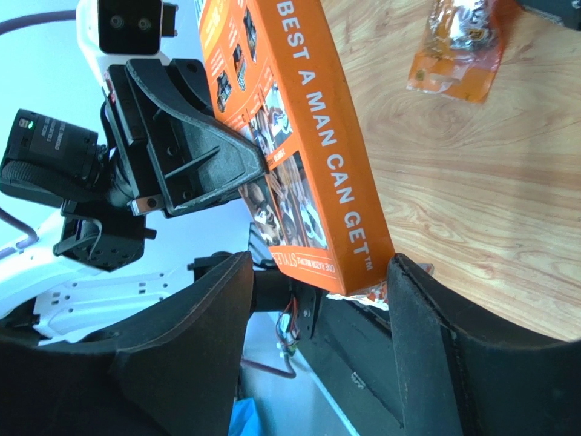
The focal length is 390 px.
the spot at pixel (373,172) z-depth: 410 mm
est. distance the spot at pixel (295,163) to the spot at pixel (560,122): 172 mm
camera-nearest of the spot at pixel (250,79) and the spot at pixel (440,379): the spot at pixel (440,379)
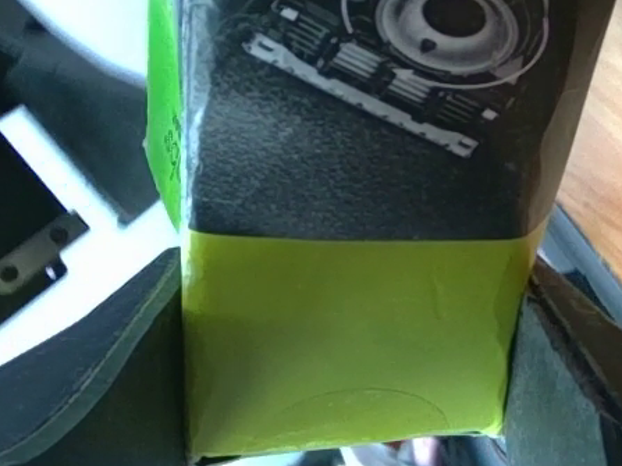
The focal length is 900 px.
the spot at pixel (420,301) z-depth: 116 mm
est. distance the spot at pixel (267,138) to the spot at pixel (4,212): 197 mm
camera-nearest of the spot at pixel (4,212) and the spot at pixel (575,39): the spot at pixel (575,39)
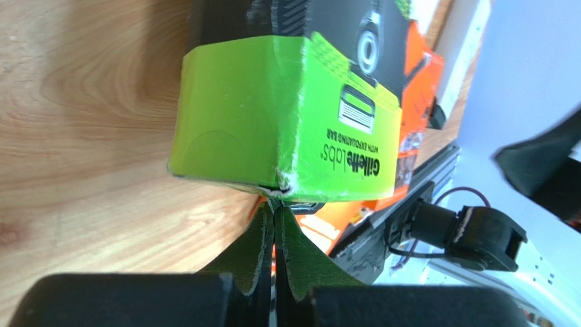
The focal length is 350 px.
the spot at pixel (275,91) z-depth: 107 mm
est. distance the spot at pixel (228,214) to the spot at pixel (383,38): 135 mm
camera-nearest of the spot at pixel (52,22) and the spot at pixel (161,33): the spot at pixel (52,22)
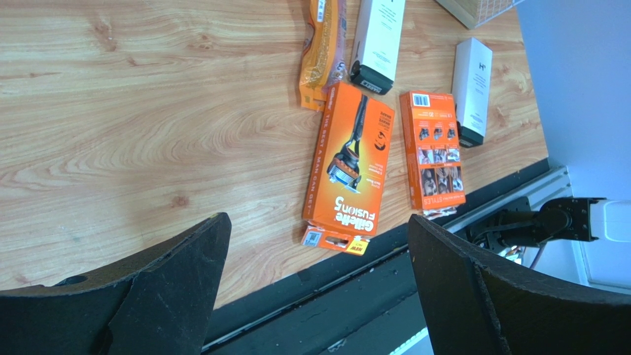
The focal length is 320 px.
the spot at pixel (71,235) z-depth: 271 mm
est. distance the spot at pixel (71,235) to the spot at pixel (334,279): 282 mm
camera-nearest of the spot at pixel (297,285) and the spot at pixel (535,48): the spot at pixel (297,285)
